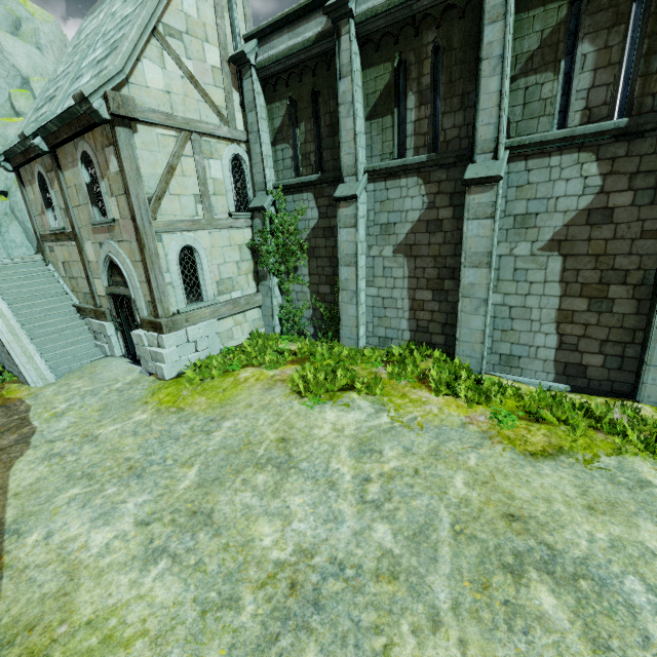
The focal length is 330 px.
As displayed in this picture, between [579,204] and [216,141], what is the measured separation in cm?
1032

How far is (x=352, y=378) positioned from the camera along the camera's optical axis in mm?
8391

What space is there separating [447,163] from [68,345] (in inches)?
550

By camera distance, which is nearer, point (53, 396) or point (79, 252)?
point (53, 396)

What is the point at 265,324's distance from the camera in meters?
12.9

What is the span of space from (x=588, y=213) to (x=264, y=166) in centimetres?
948

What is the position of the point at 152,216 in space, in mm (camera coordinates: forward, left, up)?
(9211, 4936, 3152)

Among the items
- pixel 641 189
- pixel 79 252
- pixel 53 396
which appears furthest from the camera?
pixel 79 252

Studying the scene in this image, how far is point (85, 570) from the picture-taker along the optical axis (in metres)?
4.54

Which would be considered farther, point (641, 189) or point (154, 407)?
point (154, 407)

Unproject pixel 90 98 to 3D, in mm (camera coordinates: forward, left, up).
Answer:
(7652, 5536, 5369)

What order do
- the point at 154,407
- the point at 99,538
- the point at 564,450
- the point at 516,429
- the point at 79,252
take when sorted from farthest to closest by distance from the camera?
the point at 79,252, the point at 154,407, the point at 516,429, the point at 564,450, the point at 99,538

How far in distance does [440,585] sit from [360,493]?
169 centimetres

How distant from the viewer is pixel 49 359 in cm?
1145

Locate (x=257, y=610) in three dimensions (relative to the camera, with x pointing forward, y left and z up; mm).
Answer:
(3887, 844, -3334)

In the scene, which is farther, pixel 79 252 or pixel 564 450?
pixel 79 252

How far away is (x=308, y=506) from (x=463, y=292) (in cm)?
623

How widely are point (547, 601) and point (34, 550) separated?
22.6 feet

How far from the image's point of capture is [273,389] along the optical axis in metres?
8.69

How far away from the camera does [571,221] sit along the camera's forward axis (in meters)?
7.31

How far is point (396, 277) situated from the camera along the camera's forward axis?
9914 millimetres

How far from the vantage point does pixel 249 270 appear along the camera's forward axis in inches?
489

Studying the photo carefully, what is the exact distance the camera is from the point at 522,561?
3877mm
